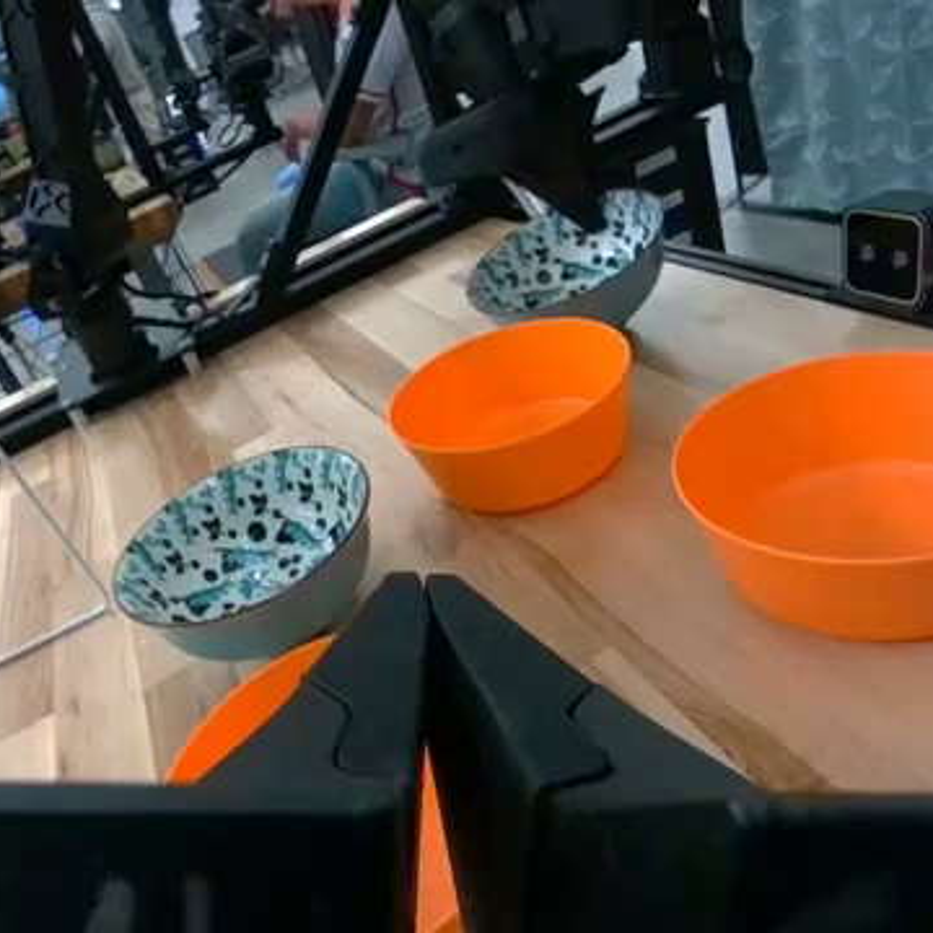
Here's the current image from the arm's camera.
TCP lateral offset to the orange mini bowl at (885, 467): 0.195 metres right
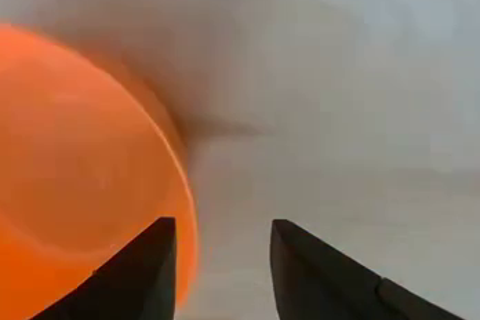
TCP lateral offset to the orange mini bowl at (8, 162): 0.085 metres left
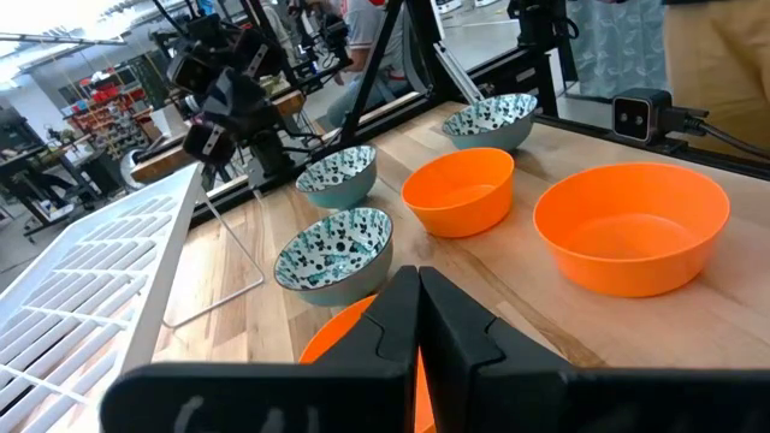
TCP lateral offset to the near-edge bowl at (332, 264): 0.070 metres left
